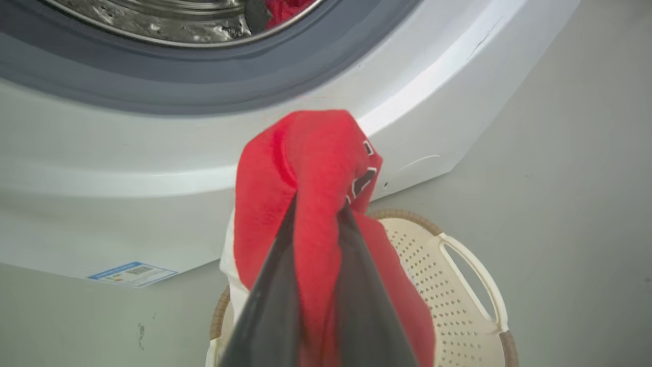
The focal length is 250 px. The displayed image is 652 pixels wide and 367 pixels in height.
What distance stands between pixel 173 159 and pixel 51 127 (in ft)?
0.285

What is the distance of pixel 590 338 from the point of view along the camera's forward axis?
0.363 meters

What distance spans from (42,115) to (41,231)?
0.150 metres

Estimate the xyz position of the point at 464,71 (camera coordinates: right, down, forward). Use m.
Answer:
(0.138, -0.103, 0.244)

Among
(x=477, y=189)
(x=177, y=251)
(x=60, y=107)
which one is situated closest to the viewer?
(x=60, y=107)

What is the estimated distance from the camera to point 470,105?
0.951 feet

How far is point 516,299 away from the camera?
40.1cm

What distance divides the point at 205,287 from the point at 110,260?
0.528 ft

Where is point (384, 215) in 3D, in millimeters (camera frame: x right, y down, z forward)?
(79, 51, 330)

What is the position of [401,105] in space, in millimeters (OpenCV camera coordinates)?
(82, -75, 266)

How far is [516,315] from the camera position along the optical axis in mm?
389

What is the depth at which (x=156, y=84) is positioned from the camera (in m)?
0.178

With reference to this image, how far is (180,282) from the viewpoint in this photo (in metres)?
0.457

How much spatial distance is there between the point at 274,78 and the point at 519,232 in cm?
50.7

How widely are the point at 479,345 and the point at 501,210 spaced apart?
0.900 ft

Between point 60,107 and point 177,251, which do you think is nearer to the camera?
point 60,107

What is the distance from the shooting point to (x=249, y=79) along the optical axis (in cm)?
20.0

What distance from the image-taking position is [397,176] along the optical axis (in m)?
0.401

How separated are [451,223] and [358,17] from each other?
405mm

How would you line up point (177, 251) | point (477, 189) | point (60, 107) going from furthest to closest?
point (477, 189) → point (177, 251) → point (60, 107)

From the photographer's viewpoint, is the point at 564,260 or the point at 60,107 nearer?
the point at 60,107

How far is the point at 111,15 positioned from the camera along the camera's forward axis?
193mm

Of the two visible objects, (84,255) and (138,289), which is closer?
(84,255)
